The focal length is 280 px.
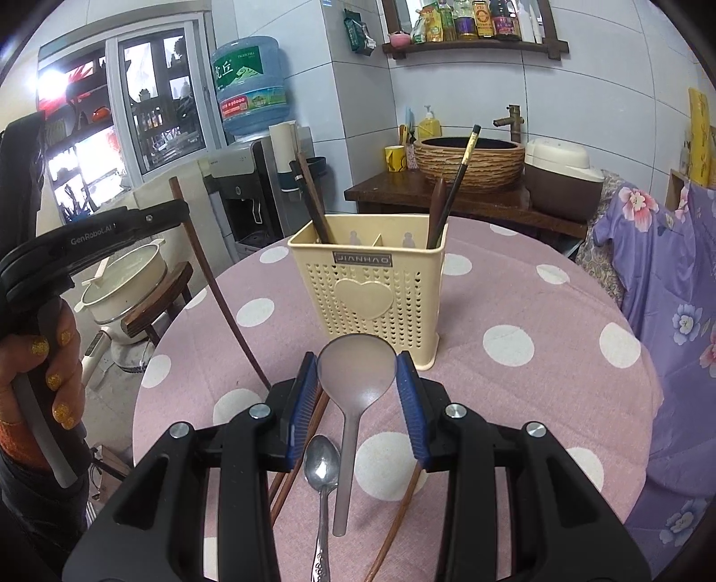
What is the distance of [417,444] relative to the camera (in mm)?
74

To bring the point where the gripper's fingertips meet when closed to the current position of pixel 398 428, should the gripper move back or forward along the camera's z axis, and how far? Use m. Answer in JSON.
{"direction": "forward", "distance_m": 0.117}

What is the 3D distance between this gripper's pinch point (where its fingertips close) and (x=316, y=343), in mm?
240

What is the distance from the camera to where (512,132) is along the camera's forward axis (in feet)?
2.579

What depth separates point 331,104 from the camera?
81.2 cm

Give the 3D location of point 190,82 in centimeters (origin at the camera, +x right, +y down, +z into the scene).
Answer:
(-70.3, -87.8, 74.8)

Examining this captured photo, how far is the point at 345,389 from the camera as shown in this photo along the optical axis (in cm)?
12.0

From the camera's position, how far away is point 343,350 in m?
0.129

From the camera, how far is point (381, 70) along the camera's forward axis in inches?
35.81

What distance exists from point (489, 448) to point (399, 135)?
1329mm

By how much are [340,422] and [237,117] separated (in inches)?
38.54

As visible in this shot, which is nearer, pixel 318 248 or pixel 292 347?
pixel 318 248

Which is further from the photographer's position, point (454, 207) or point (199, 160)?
point (199, 160)

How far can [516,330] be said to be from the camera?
0.317 metres

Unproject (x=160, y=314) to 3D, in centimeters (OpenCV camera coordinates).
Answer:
(-44.6, 5.5, 51.0)

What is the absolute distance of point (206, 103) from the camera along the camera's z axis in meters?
0.844

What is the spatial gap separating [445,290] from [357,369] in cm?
31.7

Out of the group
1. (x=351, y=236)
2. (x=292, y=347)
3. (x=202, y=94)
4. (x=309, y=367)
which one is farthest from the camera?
(x=202, y=94)

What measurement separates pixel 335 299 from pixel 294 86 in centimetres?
99.4

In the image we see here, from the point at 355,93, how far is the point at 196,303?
904 mm

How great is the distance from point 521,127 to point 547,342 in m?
0.980

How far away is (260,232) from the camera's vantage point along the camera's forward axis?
40.91 inches

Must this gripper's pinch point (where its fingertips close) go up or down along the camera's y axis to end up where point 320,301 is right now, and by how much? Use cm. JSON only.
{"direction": "up", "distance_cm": 2.5}

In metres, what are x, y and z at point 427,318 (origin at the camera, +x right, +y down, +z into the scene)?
(0.067, 0.028, 0.253)

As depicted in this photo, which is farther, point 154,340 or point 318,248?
point 154,340

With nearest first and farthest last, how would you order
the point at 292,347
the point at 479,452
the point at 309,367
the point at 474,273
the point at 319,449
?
the point at 479,452 < the point at 309,367 < the point at 319,449 < the point at 292,347 < the point at 474,273

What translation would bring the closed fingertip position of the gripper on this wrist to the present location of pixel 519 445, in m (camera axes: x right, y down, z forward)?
(0.048, 0.010, -0.067)
